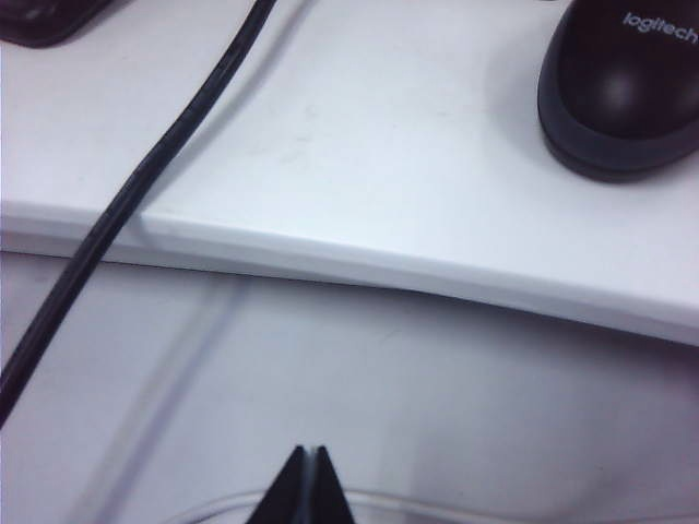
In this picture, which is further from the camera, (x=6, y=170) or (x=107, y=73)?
(x=107, y=73)

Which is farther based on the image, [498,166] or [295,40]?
[295,40]

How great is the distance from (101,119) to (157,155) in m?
0.043

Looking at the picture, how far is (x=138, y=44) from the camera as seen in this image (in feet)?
0.687

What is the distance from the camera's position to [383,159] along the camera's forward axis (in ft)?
0.523

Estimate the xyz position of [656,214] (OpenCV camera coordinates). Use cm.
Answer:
(8.6, -1.3, 14.2)

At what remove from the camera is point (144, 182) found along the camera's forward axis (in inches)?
5.87

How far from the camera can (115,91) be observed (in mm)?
190

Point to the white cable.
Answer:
(379, 499)

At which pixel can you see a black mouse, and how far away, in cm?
(624, 93), 13.6 cm

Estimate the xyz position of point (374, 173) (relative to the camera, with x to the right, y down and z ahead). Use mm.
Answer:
(6, -28, 156)

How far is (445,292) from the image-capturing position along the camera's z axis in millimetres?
143

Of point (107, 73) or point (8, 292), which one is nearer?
point (8, 292)

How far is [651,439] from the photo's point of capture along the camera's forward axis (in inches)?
5.65

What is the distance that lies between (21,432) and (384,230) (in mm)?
122

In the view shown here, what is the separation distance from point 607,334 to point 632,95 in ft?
0.243

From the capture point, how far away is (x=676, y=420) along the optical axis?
14.6 cm

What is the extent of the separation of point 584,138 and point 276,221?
9.1 cm

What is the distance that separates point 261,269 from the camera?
0.154m
